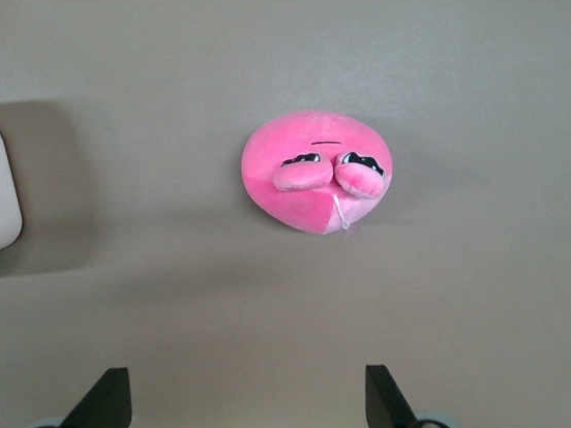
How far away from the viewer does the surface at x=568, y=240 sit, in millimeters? 598 millimeters
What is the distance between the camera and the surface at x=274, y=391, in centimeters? 64.7 centimeters
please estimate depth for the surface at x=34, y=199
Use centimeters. 59.2 centimeters
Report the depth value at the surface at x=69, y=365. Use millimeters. 641 millimeters
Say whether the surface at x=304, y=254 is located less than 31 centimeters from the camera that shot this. No
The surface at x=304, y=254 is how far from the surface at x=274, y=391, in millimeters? 239 millimeters
